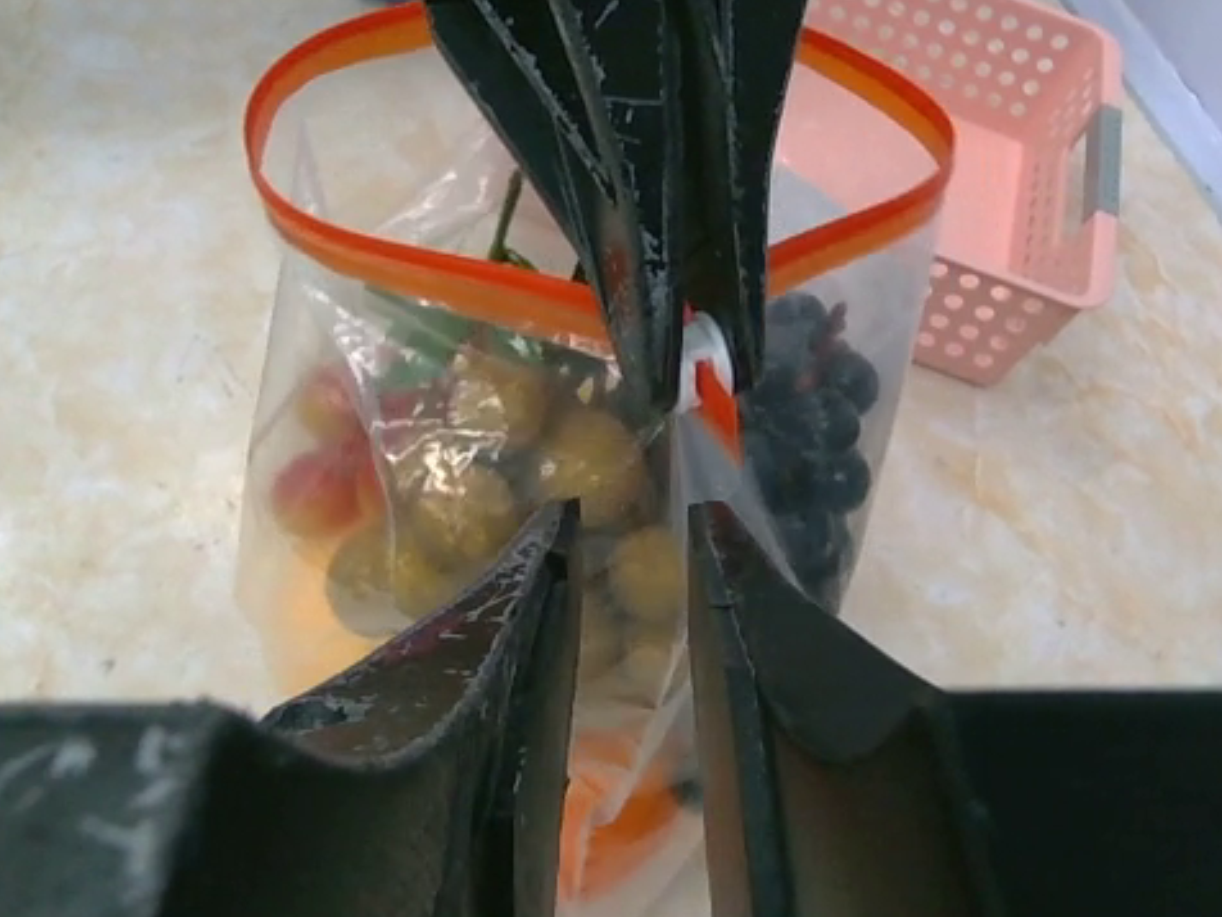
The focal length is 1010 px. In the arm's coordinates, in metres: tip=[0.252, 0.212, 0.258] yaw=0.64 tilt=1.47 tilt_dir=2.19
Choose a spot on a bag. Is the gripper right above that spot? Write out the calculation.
Bag: pixel (442, 396)
Going straight down, the gripper lands at: (480, 832)
Gap right in the picture ~ -0.031 m
Gap up in the picture ~ 0.043 m
Picture right, in the arm's axes = (cos(yaw), sin(yaw)) = (cos(0.64), sin(0.64)) = (0.802, 0.597)
Picture up, in the arm's axes = (-sin(yaw), cos(yaw)) = (-0.597, 0.802)
Move = gap right * picture right + gap up * picture up = -0.031 * (0.802, 0.597) + 0.043 * (-0.597, 0.802) = (-0.051, 0.016) m
Target = tip + move = (0.252, 0.212) + (-0.051, 0.016) = (0.201, 0.228) m
Distance to move = sqrt((-0.051)**2 + 0.016**2) = 0.053 m
Lined up (within 0.02 m)? 0.053 >= 0.02, so no
